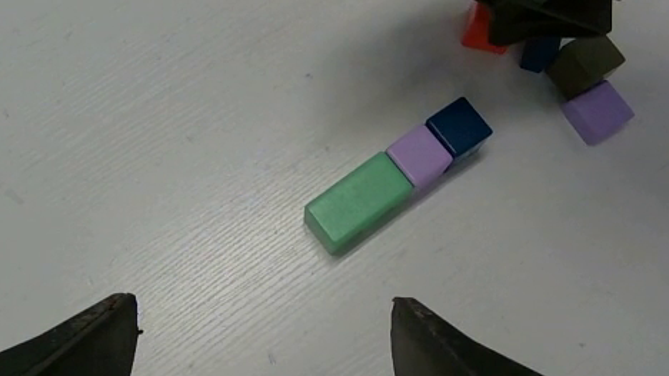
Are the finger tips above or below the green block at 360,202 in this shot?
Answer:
Below
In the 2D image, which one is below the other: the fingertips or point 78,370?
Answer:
Point 78,370
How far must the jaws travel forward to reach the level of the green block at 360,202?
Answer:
Around 14.6 cm
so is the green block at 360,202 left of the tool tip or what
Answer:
No
